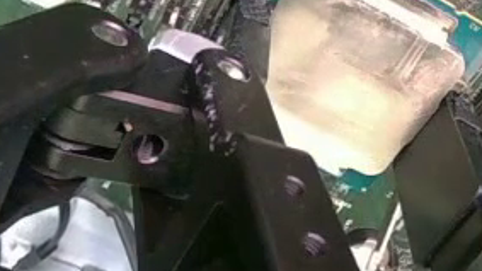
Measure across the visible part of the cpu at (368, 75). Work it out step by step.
True span ~ 4.1 cm
Endpoints: (271, 19), (431, 112)
Span in pixels = sqrt((431 - 271)**2 + (112 - 19)**2) = 185 px
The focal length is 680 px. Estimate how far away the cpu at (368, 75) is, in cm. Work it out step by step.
Depth = focal length * true span / span in pixels = 680 * 4.1 / 185 = 15.1 cm
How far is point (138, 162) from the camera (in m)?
0.105
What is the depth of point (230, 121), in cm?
9.9
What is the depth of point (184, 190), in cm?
11.0
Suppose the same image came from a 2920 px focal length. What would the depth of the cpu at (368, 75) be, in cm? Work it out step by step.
Depth = focal length * true span / span in pixels = 2920 * 4.1 / 185 = 64.7 cm
